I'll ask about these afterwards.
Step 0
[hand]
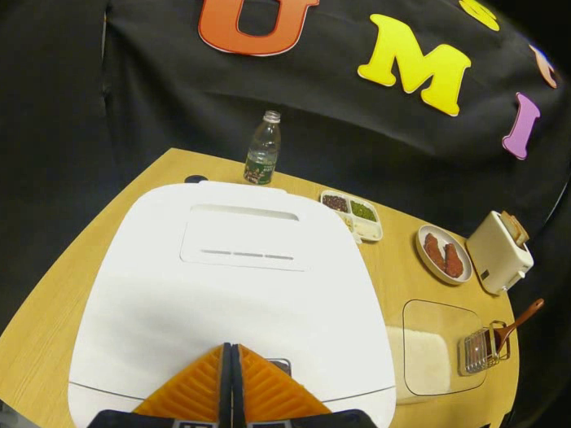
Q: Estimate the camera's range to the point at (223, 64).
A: That's 0.568 m.
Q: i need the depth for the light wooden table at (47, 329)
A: I'd estimate 0.194 m.
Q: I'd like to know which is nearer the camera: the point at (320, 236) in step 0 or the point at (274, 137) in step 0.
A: The point at (320, 236) in step 0 is the nearer one.
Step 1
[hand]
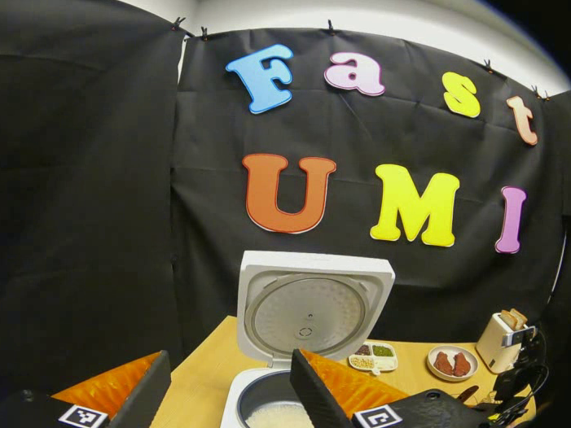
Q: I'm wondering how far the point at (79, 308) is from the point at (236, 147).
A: Somewhere around 0.783 m.
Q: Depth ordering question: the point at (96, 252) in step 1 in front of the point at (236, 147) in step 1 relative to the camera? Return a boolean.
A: true
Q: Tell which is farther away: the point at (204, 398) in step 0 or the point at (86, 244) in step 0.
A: I'd go with the point at (86, 244) in step 0.
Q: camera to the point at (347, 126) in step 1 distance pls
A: I'd say 0.852 m.
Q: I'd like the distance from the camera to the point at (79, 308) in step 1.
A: Around 0.507 m.
